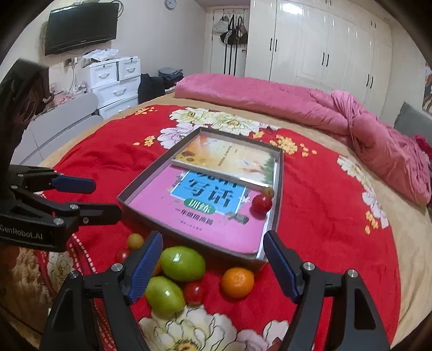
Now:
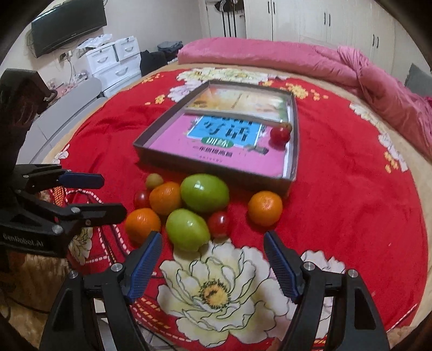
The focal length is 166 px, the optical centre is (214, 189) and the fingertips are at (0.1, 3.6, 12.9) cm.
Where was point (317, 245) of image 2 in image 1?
[283, 314]
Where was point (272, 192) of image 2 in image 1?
[245, 269]
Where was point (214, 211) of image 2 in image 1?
[190, 281]
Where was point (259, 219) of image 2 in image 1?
[231, 292]
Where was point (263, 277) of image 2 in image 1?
[230, 340]
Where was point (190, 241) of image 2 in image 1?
[167, 308]
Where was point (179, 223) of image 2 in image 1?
[157, 292]
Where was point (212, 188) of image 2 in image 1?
[190, 262]
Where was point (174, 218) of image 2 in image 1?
[153, 286]
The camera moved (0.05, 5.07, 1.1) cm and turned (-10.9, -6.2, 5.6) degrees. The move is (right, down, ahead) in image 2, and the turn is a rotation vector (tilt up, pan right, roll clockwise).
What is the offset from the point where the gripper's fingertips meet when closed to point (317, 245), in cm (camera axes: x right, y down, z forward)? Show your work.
Match in image 1: (283, 314)
Lens distortion: too large to triangulate
Depth ≈ 14.4 cm
Right of the camera ≈ 11.0 cm
Down from the camera ≈ 5.9 cm
Offset = (right, down, depth) − fingertips = (11.0, 5.9, 14.4) − (0.1, 3.6, 12.9) = (10.9, 2.3, 1.5) cm
Is that point where the fingertips would close? no
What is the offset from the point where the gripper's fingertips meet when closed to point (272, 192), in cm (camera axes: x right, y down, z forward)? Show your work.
Match in image 1: (245, 269)
Lens distortion: too large to triangulate
Depth ≈ 17.3 cm
Right of the camera ≈ 6.3 cm
Down from the camera ≈ 0.4 cm
Offset = (right, down, depth) − fingertips = (6.3, 0.4, 17.3) − (0.1, 3.6, 12.9) = (6.2, -3.2, 4.4) cm
Is that point where the fingertips would close? no
